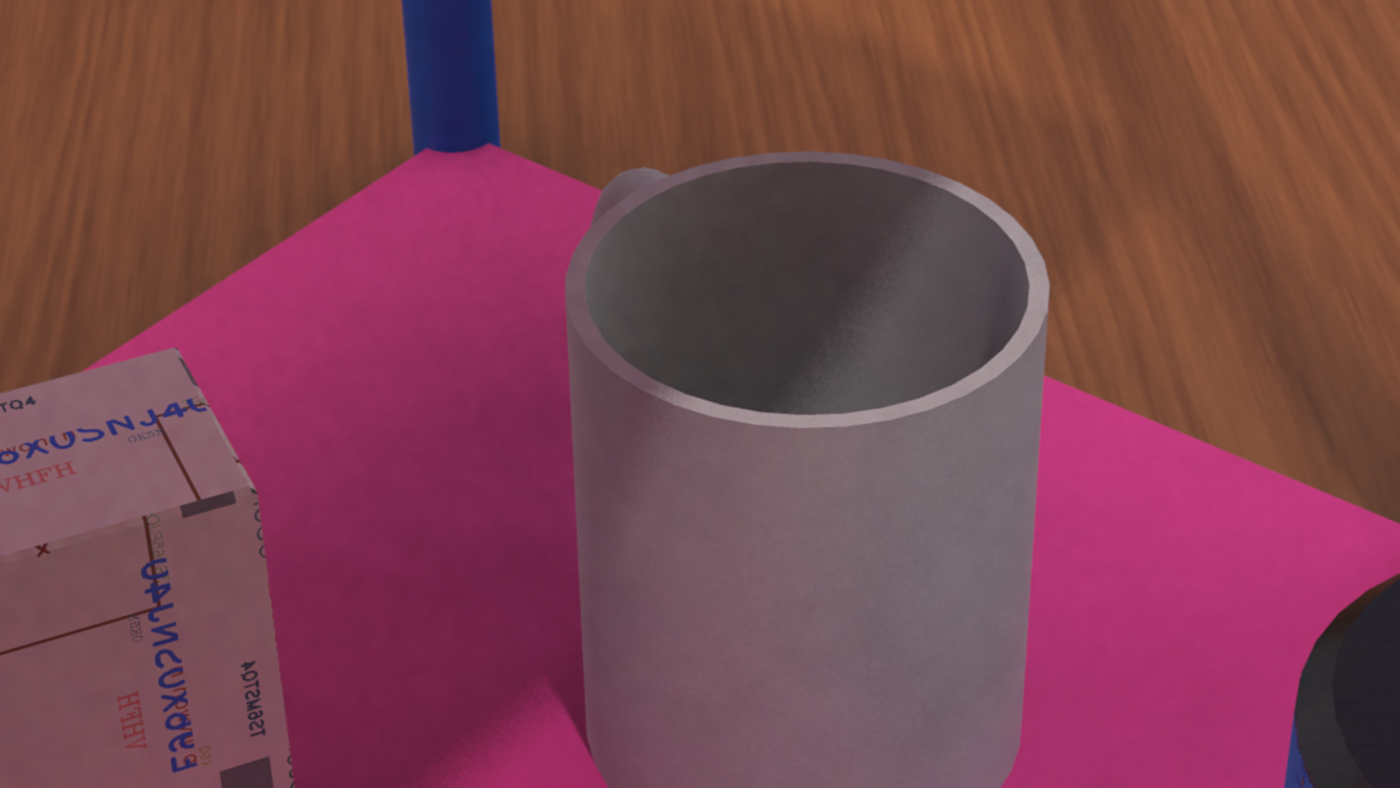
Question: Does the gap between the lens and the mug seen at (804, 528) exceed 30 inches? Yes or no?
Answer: No.

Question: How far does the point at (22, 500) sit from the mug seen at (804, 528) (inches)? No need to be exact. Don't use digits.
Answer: Four inches.

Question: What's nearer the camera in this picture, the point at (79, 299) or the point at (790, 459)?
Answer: The point at (790, 459).

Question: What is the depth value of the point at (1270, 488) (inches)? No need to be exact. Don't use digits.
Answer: Twenty-three inches.

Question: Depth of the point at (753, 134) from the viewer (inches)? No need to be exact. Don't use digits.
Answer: Twenty-seven inches.

